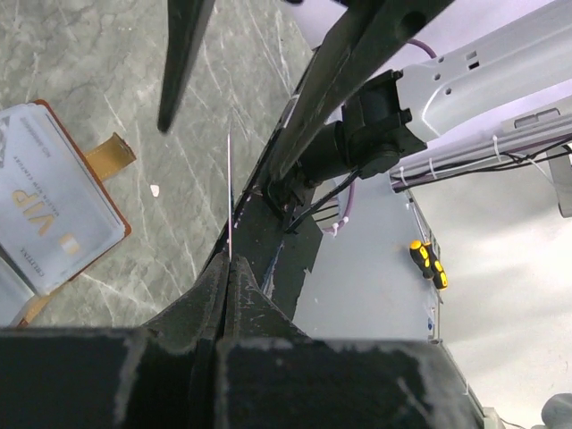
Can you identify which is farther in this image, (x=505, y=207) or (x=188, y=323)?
(x=505, y=207)

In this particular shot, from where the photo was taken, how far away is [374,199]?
0.686 meters

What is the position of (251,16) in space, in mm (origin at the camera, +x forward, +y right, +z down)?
(488, -44, -252)

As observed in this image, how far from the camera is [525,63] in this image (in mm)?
324

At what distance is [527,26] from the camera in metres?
0.322

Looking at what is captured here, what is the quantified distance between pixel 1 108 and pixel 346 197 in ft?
1.470

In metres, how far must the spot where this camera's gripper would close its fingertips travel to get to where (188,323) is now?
0.068

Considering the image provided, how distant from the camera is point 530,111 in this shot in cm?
69.5

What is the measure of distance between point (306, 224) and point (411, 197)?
0.465 m

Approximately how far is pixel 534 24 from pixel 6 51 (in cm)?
38.1

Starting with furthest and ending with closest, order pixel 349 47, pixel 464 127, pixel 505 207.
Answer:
pixel 505 207
pixel 464 127
pixel 349 47

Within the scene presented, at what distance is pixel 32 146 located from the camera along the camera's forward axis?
20.1cm

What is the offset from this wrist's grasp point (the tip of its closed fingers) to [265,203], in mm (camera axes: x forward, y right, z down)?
(262, -1, -30)

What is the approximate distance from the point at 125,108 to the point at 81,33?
0.200 feet

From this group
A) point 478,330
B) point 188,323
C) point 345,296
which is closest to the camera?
point 188,323

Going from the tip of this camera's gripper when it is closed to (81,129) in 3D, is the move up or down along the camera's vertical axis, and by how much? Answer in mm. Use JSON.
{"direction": "up", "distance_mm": 78}

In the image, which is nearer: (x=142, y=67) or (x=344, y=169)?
(x=142, y=67)

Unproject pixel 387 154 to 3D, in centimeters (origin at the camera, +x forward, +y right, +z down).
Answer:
(39.5, 10.0, -6.0)

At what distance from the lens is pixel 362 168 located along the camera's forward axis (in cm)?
41.9

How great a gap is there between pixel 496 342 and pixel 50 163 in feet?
4.843

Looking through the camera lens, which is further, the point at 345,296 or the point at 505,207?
the point at 505,207

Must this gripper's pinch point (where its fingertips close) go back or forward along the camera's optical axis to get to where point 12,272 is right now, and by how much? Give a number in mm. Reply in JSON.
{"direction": "forward", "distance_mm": 37}

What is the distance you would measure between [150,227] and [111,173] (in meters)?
0.049

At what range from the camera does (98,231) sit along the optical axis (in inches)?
8.74

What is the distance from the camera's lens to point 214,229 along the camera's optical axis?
13.40 inches

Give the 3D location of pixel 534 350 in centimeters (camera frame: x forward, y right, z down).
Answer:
(131.7, 80.1, 44.1)

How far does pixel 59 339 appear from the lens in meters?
0.032
